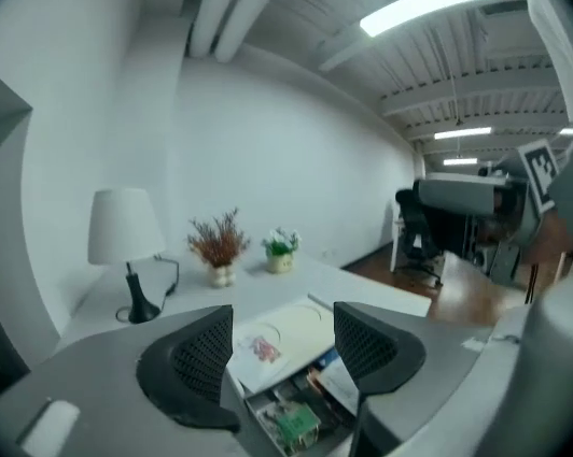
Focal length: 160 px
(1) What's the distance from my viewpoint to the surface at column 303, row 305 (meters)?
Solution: ~0.35 m
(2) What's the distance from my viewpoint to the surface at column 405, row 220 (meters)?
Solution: ~1.72 m
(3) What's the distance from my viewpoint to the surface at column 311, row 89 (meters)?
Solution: ~1.44 m
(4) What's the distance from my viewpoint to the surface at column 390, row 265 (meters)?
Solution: ~2.29 m
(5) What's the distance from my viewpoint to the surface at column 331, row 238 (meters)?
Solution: ~1.92 m
